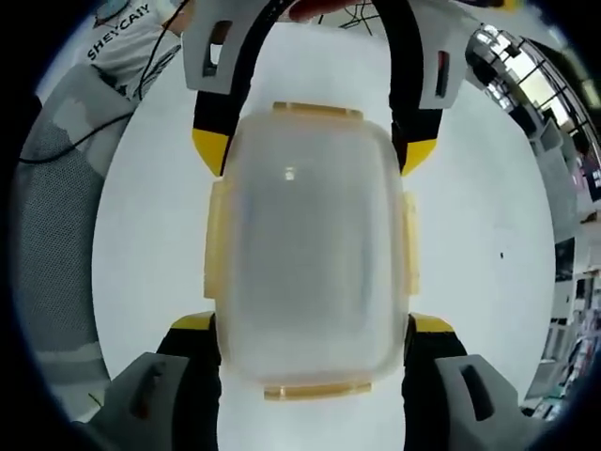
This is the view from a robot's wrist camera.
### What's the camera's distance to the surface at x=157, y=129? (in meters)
Roughly 0.175 m from the viewpoint.

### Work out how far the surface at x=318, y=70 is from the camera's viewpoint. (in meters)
Roughly 0.219 m.

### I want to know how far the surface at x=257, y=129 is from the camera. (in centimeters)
The depth is 13.0 cm.

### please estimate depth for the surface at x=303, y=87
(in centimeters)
20.7 cm, roughly.

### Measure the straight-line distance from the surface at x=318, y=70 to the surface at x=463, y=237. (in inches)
About 11.7 in.

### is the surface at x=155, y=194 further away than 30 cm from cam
no

